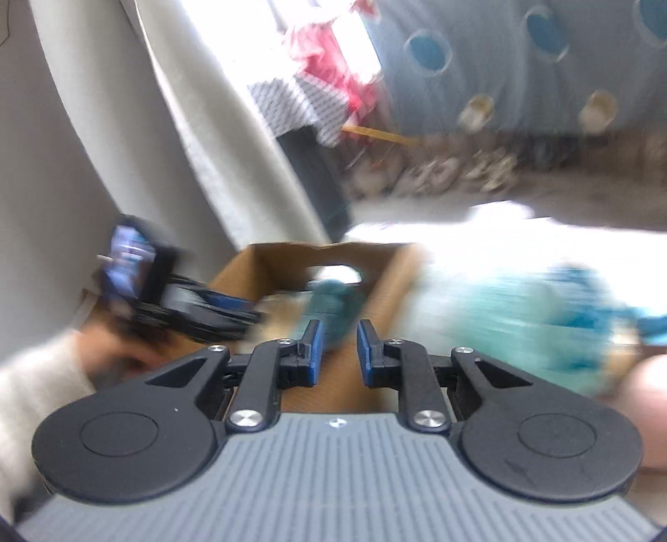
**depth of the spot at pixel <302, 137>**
116.4 cm

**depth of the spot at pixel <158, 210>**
78.9 cm

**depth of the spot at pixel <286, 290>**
50.3 cm

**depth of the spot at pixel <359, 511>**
3.5 cm

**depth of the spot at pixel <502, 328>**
18.1 cm

